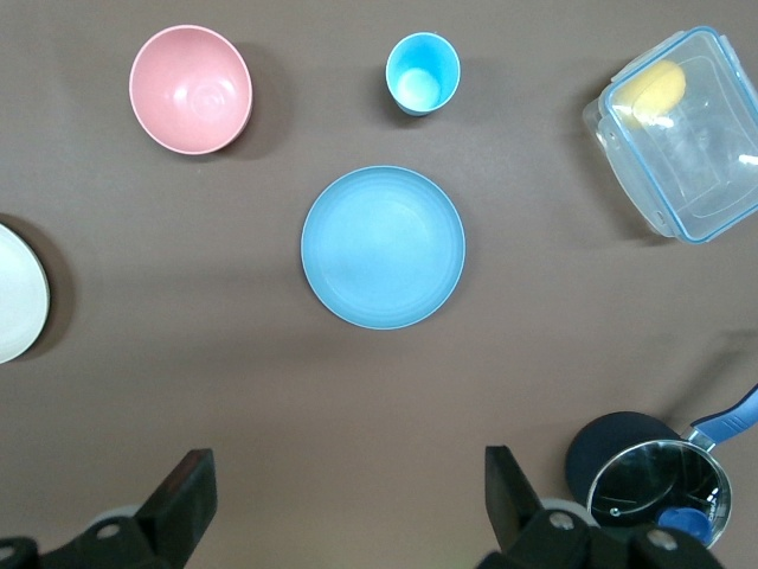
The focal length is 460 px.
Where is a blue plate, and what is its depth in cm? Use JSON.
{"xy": [383, 245], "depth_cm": 57.5}
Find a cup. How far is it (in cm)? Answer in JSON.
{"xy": [422, 64], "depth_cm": 52.8}
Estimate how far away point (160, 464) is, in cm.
63.6
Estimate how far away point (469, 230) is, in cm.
57.2
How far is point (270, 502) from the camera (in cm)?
64.4
